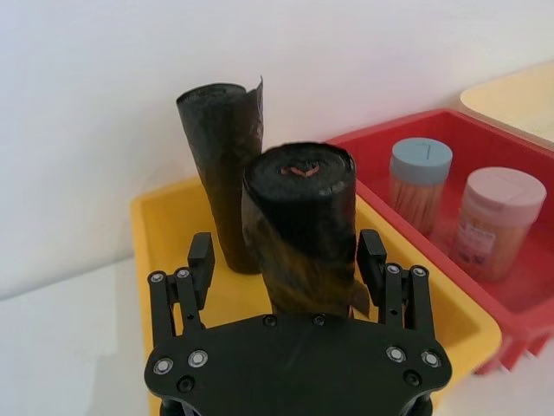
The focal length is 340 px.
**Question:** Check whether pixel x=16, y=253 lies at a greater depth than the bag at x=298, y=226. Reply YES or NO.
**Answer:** YES

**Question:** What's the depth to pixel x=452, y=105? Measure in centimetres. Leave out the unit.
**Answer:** 42.3

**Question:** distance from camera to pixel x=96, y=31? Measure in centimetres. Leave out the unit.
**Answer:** 25.2

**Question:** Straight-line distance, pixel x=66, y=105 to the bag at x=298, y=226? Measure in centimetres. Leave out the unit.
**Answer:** 24.1

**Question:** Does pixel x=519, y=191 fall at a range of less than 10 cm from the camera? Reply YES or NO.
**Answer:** NO

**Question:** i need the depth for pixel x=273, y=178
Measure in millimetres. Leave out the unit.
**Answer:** 141

